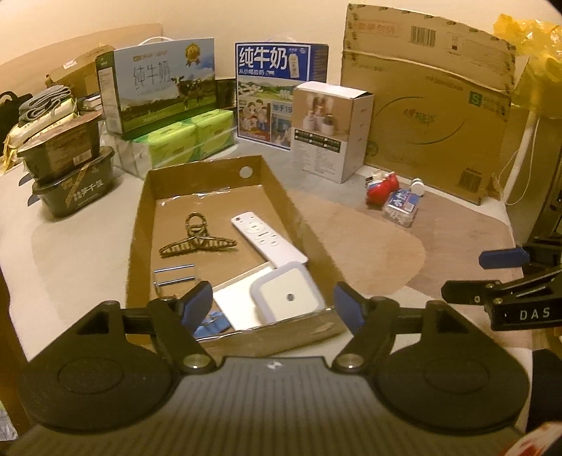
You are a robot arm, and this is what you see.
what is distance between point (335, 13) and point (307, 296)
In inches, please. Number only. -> 48.7
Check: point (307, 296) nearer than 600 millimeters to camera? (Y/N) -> Y.
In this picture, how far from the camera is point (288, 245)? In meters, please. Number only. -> 0.346
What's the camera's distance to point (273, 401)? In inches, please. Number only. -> 1.9
